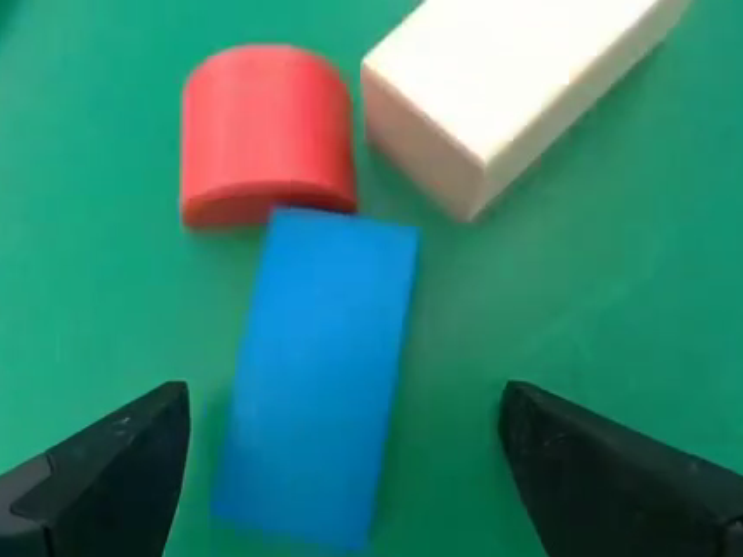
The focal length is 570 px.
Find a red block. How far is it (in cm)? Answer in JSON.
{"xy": [268, 134], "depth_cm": 10.4}
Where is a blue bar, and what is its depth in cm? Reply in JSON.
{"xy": [317, 376], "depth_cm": 9.4}
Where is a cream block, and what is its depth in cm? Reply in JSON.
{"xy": [519, 79], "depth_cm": 8.8}
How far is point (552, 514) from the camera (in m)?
0.090
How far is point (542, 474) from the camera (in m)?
0.093
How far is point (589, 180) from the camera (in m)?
0.112
